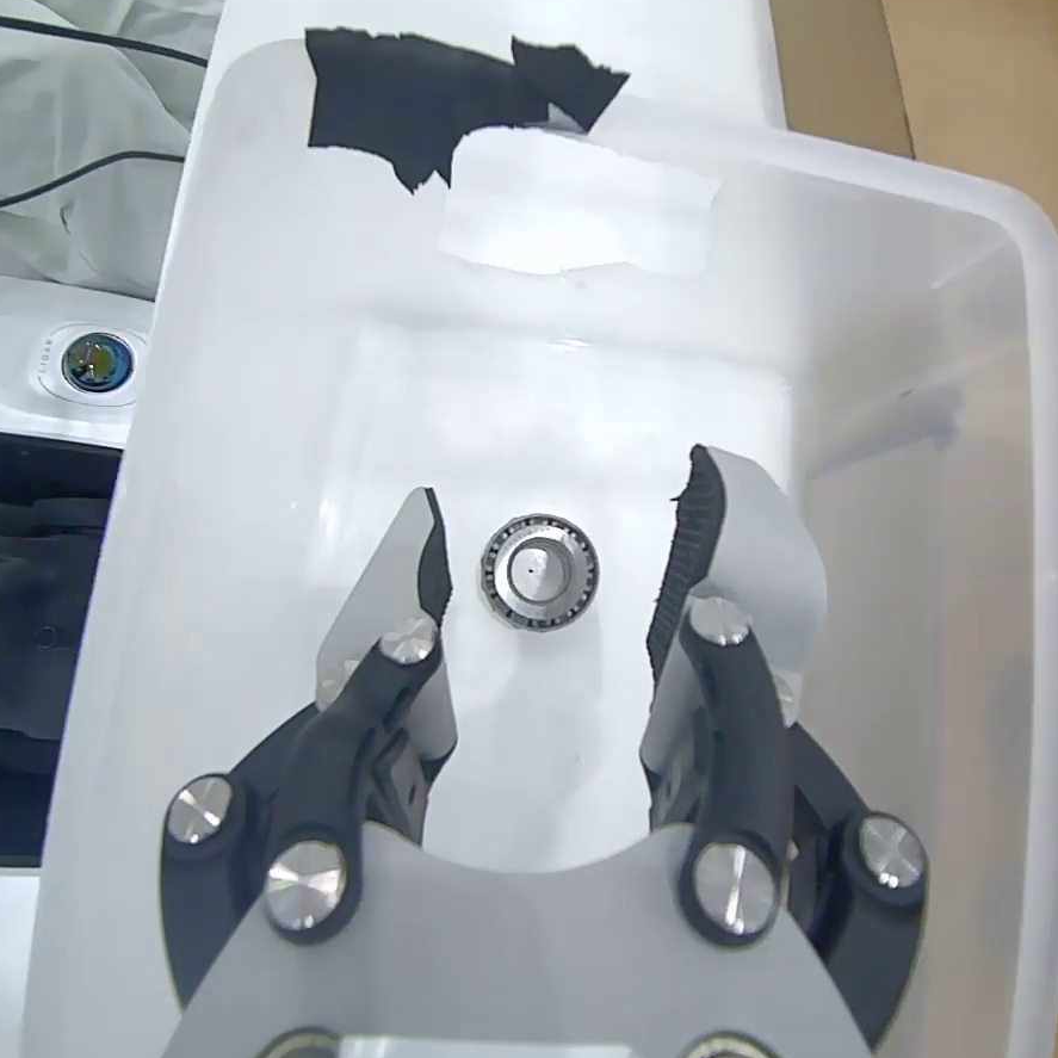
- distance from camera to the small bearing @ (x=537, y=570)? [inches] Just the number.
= 7.6
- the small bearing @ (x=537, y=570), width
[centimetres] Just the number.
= 3.7
